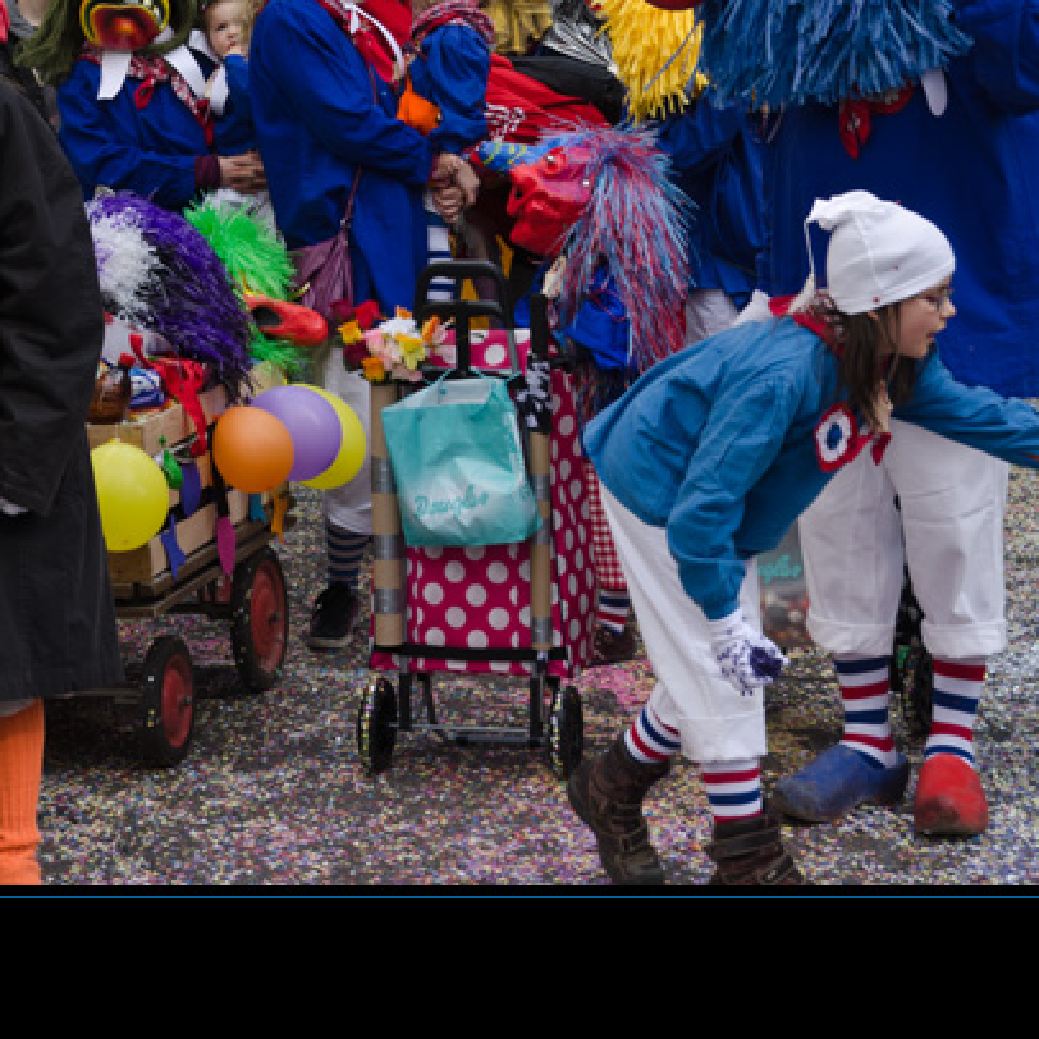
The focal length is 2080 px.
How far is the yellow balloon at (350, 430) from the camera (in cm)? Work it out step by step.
Opposite edges: (321, 388), (326, 491)
Real size ≈ 24.5 cm
Size in the image = √((326 - 321)² + (491 - 388)²) = 103 px
Depth = focal length × real size / size in the image = 2080 × 24.5 / 103 = 494.8 cm
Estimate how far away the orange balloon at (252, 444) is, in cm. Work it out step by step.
Opposite edges: (252, 405), (252, 494)
Real size ≈ 19.9 cm
Size in the image = 494 - 405 = 89 px
Depth = focal length × real size / size in the image = 2080 × 19.9 / 89 = 465.1 cm
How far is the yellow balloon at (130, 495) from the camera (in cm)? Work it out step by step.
Opposite edges: (116, 439), (134, 549)
Real size ≈ 23.1 cm
Size in the image = √((134 - 116)² + (549 - 439)²) = 111 px
Depth = focal length × real size / size in the image = 2080 × 23.1 / 111 = 432.9 cm
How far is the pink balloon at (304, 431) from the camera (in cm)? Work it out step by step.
Opposite edges: (282, 385), (325, 471)
Real size ≈ 22.4 cm
Size in the image = √((325 - 282)² + (471 - 385)²) = 96 px
Depth = focal length × real size / size in the image = 2080 × 22.4 / 96 = 485.3 cm
